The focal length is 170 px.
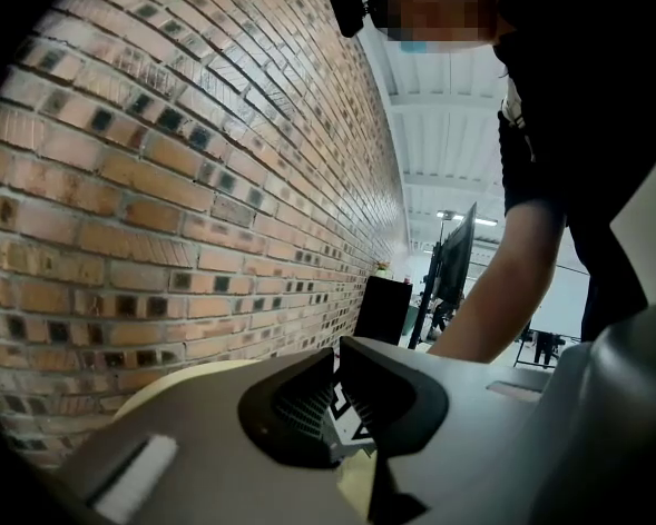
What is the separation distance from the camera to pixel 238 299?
0.446 meters

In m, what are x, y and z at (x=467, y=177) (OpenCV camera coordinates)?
(2.374, -1.459, 2.155)

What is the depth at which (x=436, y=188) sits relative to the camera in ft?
8.463

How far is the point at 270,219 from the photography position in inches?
19.08

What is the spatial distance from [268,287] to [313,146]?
0.542 meters

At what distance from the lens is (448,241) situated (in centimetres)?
141.4

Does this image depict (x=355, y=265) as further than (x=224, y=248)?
Yes

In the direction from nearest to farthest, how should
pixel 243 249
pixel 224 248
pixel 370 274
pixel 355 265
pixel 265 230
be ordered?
pixel 224 248 < pixel 243 249 < pixel 265 230 < pixel 355 265 < pixel 370 274

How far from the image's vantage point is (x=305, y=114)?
475mm

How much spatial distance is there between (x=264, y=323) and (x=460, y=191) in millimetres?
3684

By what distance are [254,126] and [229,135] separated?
0.265 feet

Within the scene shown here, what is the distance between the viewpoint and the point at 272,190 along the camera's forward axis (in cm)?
46.4

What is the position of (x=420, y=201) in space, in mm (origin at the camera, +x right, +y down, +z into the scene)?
(2151, -1420, 3464)

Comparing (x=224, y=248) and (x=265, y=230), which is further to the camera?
(x=265, y=230)

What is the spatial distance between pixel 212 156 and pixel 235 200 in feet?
0.390

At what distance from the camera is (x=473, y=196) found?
96.33 inches

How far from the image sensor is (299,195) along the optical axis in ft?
1.852

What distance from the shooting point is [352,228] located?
103.2cm

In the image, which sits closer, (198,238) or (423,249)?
(198,238)

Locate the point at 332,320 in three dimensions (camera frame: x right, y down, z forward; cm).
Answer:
(2.7, 38.1, 106.1)

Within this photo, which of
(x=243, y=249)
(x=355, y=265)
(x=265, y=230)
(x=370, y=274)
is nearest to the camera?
(x=243, y=249)

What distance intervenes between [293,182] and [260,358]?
637mm

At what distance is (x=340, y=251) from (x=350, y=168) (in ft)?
1.547
